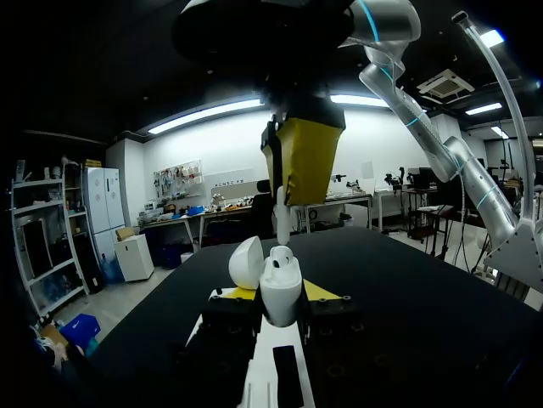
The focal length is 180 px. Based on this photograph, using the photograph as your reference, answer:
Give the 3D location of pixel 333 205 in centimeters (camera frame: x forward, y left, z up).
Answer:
(313.2, -88.0, 15.7)

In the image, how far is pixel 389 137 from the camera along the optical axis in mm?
2998

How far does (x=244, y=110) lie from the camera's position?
2874 mm

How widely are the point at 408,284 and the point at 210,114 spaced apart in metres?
3.29

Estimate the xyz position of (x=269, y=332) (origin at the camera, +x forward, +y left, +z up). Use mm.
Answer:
(205, 20, -162)

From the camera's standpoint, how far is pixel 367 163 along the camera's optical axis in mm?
2624

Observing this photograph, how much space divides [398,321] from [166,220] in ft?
10.20

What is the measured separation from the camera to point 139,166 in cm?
278.5

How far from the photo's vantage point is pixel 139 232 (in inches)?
98.38

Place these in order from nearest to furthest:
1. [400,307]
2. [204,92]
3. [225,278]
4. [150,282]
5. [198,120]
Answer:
[400,307], [225,278], [150,282], [204,92], [198,120]

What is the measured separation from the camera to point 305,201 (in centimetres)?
8.1

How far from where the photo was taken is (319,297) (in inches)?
3.29

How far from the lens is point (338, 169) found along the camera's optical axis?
3.05m

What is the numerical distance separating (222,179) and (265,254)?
9.149ft

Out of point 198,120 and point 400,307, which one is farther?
point 198,120

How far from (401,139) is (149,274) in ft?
17.21

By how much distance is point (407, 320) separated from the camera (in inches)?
6.85

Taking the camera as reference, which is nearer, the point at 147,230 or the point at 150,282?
the point at 150,282

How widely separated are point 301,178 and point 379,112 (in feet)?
13.52

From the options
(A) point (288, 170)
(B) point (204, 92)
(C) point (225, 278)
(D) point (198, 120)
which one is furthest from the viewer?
(D) point (198, 120)

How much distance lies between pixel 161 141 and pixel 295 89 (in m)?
4.12

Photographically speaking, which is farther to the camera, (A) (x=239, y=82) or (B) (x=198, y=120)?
(B) (x=198, y=120)

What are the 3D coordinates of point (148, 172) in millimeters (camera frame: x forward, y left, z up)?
(2948, 2908, 897)
